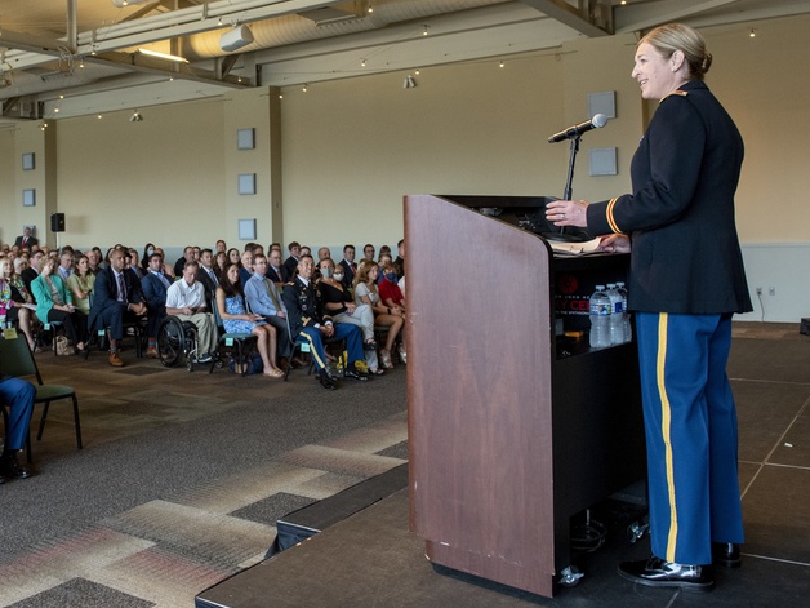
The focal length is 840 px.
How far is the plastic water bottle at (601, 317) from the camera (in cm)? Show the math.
Opposite edges: (600, 285), (600, 349)
Physical size parallel to the image plane ≈ 15.9 cm
Apparent size = 349 - 285 = 64 px
Distance from the camera = focal length × physical size / apparent size = 840 × 15.9 / 64 = 208.7 cm
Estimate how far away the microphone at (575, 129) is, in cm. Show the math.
Opposite edges: (549, 143), (607, 115)
Physical size parallel to the image plane ≈ 16.2 cm
Apparent size = √((607 - 549)² + (143 - 115)²) = 64 px
Distance from the camera = focal length × physical size / apparent size = 840 × 16.2 / 64 = 212.6 cm
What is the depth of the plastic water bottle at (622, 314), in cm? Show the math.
Opposite edges: (619, 282), (621, 344)
Physical size parallel to the image plane ≈ 15.7 cm
Apparent size = √((621 - 619)² + (344 - 282)²) = 62 px
Distance from the camera = focal length × physical size / apparent size = 840 × 15.7 / 62 = 212.7 cm
